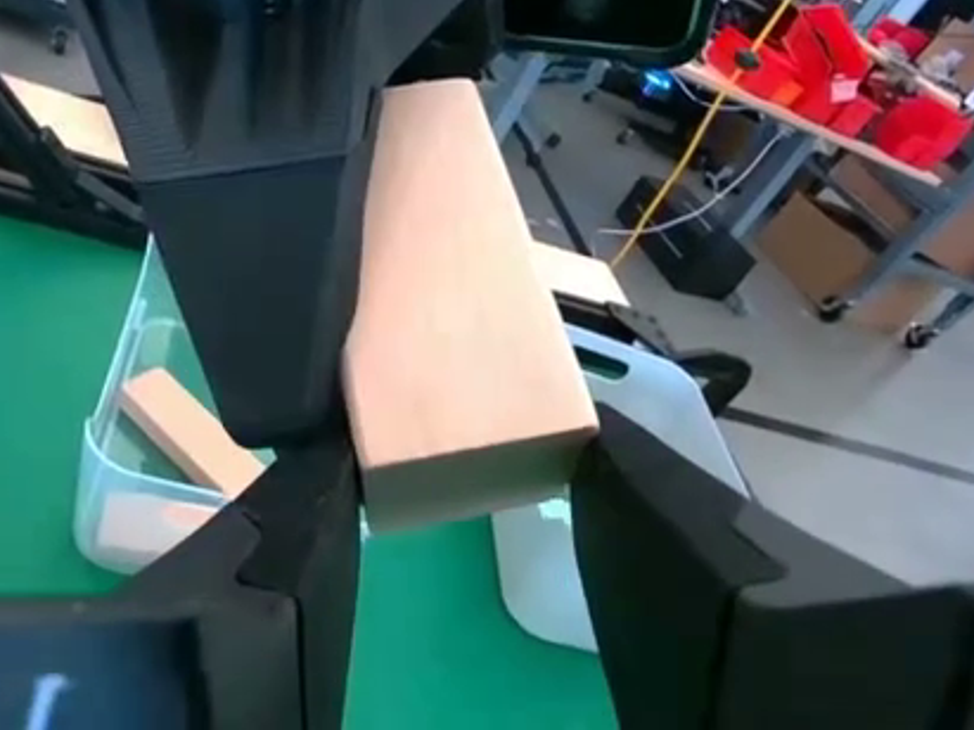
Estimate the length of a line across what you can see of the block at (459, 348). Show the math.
Real span ~ 6.3 cm
Endpoints: (412, 85), (489, 509)
Span in the image = sqrt((489 - 412)**2 + (509 - 85)**2) = 431 px
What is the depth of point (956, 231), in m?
2.938
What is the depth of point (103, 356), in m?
0.432
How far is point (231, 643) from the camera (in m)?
0.047
